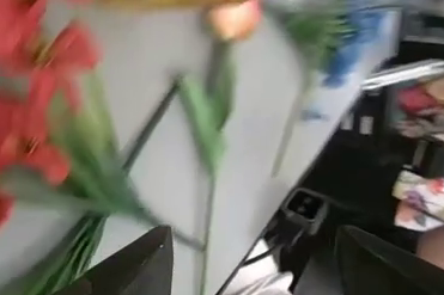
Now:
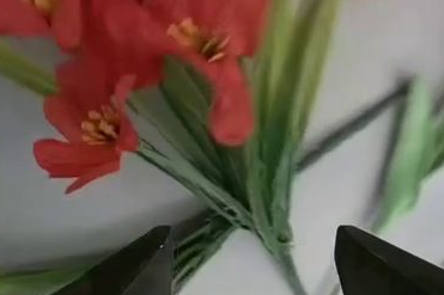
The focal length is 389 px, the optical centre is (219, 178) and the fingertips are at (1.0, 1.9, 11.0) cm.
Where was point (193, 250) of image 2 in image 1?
[83, 243]
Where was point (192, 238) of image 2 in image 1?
[79, 236]
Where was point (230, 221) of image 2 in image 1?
[98, 215]
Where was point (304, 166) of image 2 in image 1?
[130, 165]
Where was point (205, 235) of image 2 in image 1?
[88, 230]
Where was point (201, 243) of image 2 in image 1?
[87, 236]
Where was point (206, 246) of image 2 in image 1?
[91, 236]
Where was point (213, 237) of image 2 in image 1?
[92, 229]
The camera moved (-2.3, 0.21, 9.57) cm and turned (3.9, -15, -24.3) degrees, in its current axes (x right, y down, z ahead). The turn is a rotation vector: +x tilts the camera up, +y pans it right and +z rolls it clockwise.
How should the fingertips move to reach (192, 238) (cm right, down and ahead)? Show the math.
In image 1: (79, 236)
Lens distortion: small
Corrected for the turn = (79, 236) rotated by (-3.9, 15, 24.3) degrees = (167, 219)
Shift in x = 167 - 192 = -25 px
Pixels from centre = 167 - 219 = -52 px
Depth = (focal length * move right - pixels from centre * move ahead) / shift = (389 * (-2.3) - (-52) * 9.57) / (-25) = (-894.7 - (-497.64)) / (-25) = -397.06 / (-25) = 15.9 cm
Right of the camera = (x - centre x) * depth / focal length = (192 - 219) * 15.9 / 389 = -1.1 cm
Down from the camera = (y - centre y) * depth / focal length = (238 - 178) * 15.9 / 389 = 2.5 cm
From the fingertips = (right, down, depth) - fingertips = (-1.1, 2.5, 15.9) - (1.0, 1.9, 11.0) = (-2.1, 0.6, 4.9) cm
Between the fingers? no
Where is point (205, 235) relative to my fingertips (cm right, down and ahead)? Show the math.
In image 1: (88, 230)
Lens distortion: small
Corrected for the turn = (88, 230) rotated by (-3.9, 15, 24.3) degrees = (177, 218)
Shift in x = 177 - 205 = -28 px
Pixels from centre = 177 - 219 = -42 px
Depth = (focal length * move right - pixels from centre * move ahead) / shift = (389 * (-2.3) - (-42) * 9.57) / (-28) = (-894.7 - (-401.94)) / (-28) = -492.76 / (-28) = 17.6 cm
Right of the camera = (x - centre x) * depth / focal length = (205 - 219) * 17.6 / 389 = -0.6 cm
Down from the camera = (y - centre y) * depth / focal length = (235 - 178) * 17.6 / 389 = 2.6 cm
From the fingertips = (right, down, depth) - fingertips = (-0.6, 2.6, 17.6) - (1.0, 1.9, 11.0) = (-1.6, 0.7, 6.6) cm
Between the fingers? no
